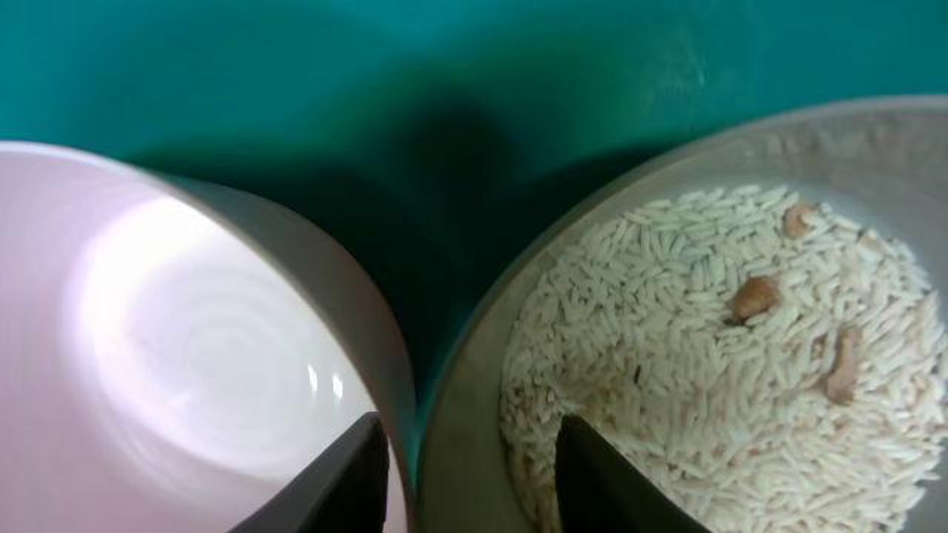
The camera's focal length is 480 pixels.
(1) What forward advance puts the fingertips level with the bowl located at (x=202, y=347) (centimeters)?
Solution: 2.9 cm
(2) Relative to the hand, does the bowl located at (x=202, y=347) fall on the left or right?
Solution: Left
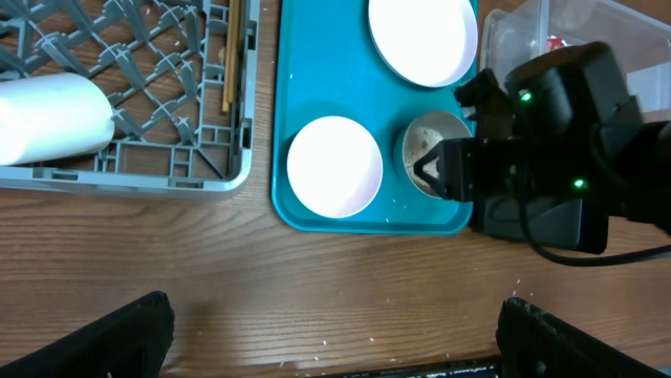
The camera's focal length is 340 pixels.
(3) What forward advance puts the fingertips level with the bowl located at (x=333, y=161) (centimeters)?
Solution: 33.2 cm
